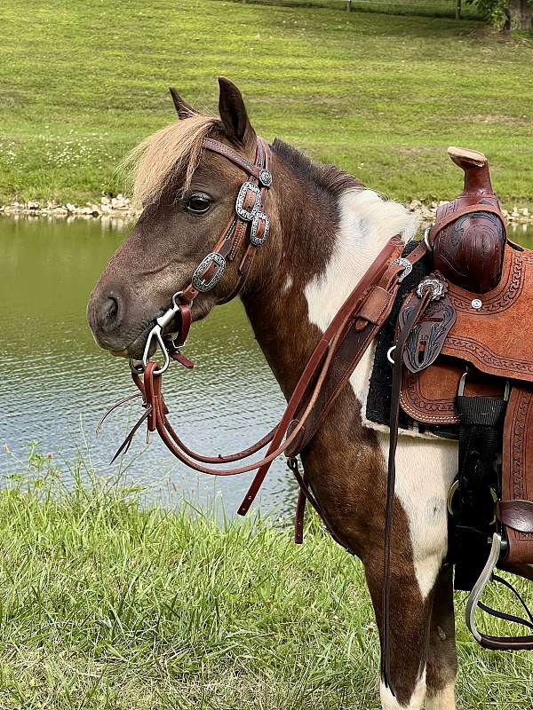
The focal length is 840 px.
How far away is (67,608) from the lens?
3609mm

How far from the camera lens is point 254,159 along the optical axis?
8.29 ft

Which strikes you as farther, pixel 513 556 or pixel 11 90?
pixel 11 90

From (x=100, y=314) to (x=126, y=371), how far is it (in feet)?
22.6

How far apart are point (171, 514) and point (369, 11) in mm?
47017

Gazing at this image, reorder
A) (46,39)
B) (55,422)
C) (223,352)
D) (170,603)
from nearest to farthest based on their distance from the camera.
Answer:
(170,603), (55,422), (223,352), (46,39)

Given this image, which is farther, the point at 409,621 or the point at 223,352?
the point at 223,352

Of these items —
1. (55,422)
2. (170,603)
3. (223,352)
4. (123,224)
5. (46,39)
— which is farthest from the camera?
(46,39)

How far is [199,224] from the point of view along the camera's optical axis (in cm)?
246

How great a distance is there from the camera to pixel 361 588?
400 cm

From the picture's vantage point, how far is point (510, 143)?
2497 cm

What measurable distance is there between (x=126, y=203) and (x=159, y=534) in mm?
15565

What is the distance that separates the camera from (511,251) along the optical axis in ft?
8.43

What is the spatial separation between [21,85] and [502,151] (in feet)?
55.7

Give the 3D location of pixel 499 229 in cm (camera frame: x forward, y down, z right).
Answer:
(243, -36, 68)

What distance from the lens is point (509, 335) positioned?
95.0 inches

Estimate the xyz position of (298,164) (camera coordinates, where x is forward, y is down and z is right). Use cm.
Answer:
(272, -62, 10)

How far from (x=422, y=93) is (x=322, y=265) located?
31.2m

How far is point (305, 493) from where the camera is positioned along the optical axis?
2.81 metres

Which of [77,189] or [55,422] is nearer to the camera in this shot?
[55,422]

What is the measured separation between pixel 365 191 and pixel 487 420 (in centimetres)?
84

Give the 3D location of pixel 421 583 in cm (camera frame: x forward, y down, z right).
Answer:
(248, 68, 46)

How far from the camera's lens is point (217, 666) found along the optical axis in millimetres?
3424
